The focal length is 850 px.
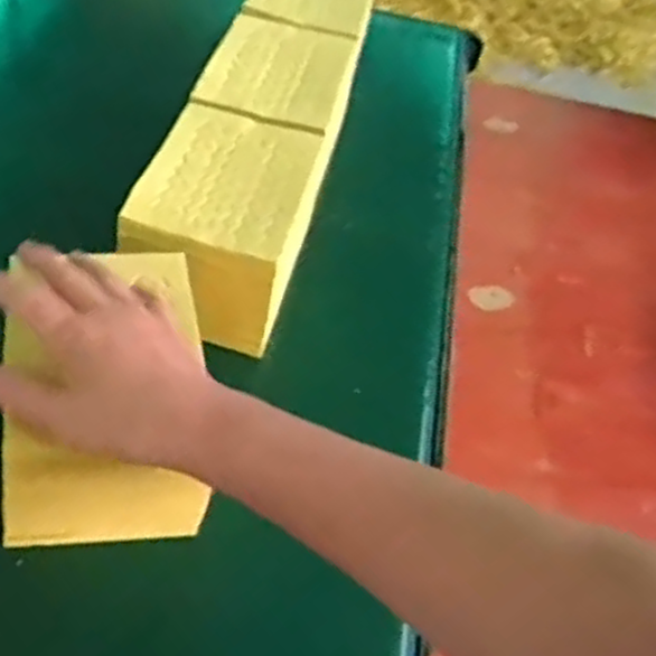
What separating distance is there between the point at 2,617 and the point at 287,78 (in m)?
0.496

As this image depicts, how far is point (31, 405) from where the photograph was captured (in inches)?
16.88

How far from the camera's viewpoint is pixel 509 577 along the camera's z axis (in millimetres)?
366

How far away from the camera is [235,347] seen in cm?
66.4

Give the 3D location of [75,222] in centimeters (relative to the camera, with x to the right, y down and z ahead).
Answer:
(-44.2, -18.6, 143.6)

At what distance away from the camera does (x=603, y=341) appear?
77.4cm

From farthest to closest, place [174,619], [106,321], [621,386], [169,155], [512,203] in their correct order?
[512,203]
[621,386]
[169,155]
[174,619]
[106,321]

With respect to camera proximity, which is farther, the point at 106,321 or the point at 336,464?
the point at 106,321

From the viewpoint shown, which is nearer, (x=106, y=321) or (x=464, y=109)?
(x=106, y=321)

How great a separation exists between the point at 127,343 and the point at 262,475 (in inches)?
3.93

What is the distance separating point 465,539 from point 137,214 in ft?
1.072

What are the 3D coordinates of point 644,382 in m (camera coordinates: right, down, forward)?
(0.245, 0.040, 0.750)

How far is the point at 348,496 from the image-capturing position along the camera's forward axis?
0.386m

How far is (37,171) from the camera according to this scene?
140.1 cm

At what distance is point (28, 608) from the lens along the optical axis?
49.0cm

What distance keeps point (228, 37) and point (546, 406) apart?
16.54 inches

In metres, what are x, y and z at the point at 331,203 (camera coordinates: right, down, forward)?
(0.000, -0.118, 0.807)

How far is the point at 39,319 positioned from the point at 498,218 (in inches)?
22.15

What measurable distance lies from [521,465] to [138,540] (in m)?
0.286

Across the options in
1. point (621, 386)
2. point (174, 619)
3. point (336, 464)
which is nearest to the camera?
point (336, 464)

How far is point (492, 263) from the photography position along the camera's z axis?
0.829m

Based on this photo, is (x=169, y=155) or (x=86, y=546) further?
(x=169, y=155)

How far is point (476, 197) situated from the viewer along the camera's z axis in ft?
3.004
